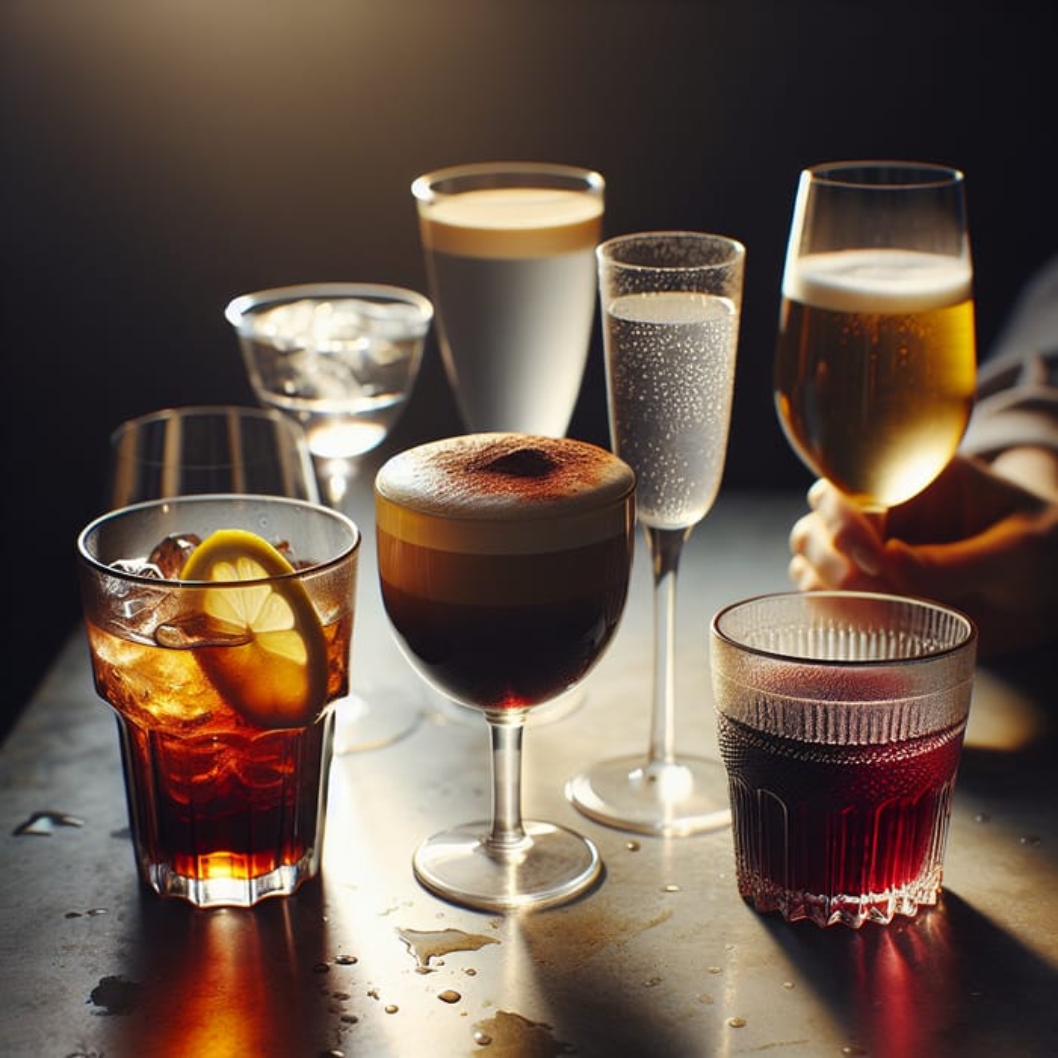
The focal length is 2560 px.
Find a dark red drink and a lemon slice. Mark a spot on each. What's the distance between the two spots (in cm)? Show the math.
Dark red drink: at (839, 821), depth ≈ 78.1 cm
Lemon slice: at (260, 631), depth ≈ 77.7 cm
Offset across the image ≈ 18.5 cm
Depth offset = 78.1 - 77.7 = 0.4 cm
Total distance = √(offset across the image² + depth offset²) = √(18.5² + 0.4²) = 18.5 cm
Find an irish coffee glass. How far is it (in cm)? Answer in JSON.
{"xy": [507, 624], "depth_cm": 77.3}
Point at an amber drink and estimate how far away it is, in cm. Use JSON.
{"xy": [221, 683], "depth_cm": 78.4}
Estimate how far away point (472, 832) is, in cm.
85.4
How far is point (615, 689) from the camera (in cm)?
98.1
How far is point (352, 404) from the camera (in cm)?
100.0
